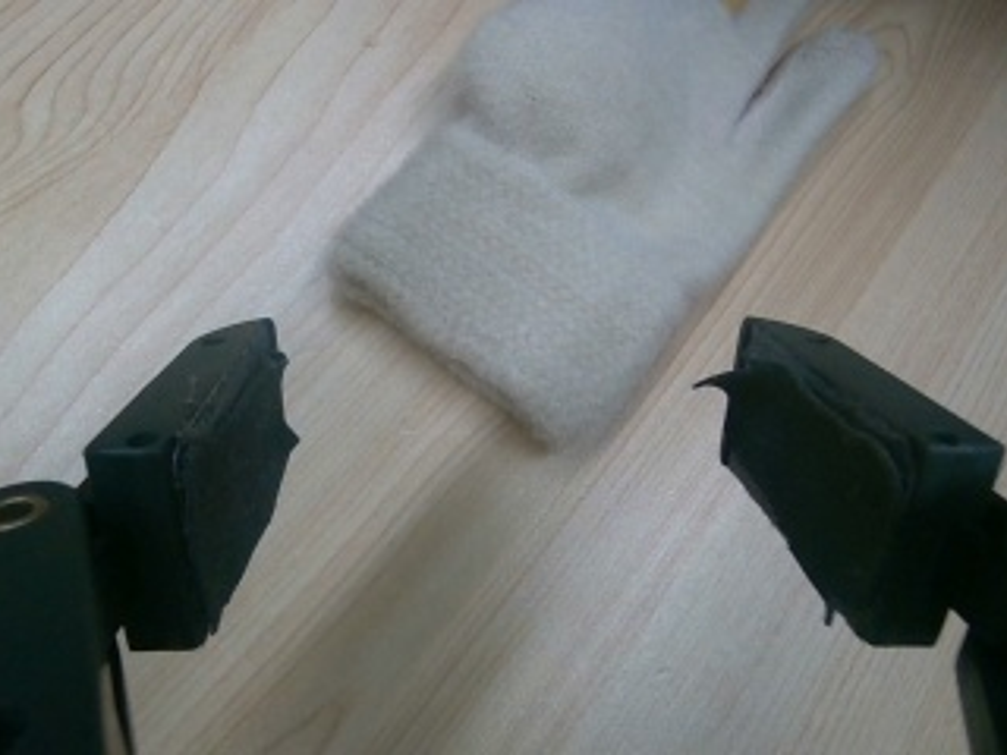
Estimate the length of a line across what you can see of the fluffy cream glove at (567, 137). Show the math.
True span ~ 9.2 cm
Endpoints: (460, 57), (735, 262)
Apparent span = sqrt((735 - 460)**2 + (262 - 57)**2) = 343 px
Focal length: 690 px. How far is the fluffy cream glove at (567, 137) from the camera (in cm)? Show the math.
Depth = focal length * true span / apparent span = 690 * 9.2 / 343 = 18.5 cm
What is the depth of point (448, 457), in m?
0.16
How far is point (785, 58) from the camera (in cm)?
20.8
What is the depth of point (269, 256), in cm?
17.0
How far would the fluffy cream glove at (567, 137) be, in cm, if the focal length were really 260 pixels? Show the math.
Depth = focal length * true span / apparent span = 260 * 9.2 / 343 = 7.0 cm
